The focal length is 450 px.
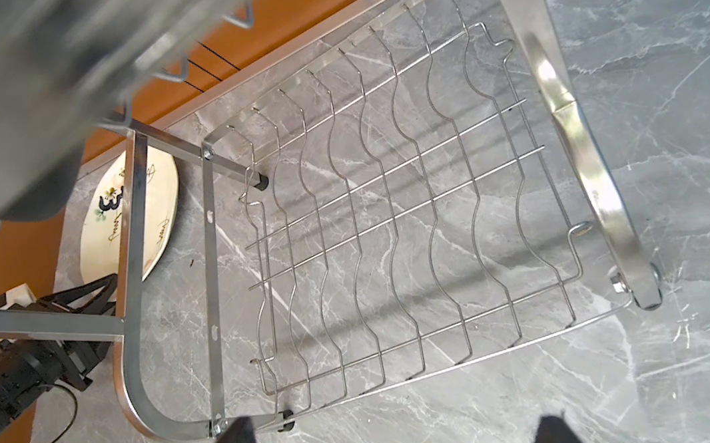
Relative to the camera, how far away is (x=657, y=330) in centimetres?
27.1

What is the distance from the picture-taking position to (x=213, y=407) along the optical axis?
0.358 metres

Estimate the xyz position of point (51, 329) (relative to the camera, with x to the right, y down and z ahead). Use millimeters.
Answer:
(-179, 59, 292)

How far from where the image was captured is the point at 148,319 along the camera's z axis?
0.572 metres

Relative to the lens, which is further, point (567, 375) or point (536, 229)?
point (536, 229)

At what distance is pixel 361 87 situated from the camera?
45.7 cm

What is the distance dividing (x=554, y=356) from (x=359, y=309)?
16.5 centimetres

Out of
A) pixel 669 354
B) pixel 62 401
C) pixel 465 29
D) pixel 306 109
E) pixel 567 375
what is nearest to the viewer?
pixel 669 354

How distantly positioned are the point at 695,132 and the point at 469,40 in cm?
19.4

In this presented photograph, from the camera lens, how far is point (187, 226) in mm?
569

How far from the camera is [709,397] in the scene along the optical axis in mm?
251

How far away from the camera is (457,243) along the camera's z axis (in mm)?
360

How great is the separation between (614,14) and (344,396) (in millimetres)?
364

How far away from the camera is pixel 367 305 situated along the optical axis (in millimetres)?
398

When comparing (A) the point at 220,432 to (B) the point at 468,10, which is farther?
(B) the point at 468,10

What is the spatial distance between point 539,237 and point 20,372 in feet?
1.673

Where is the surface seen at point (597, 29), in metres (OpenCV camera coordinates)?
(0.193, -0.142, 0.327)
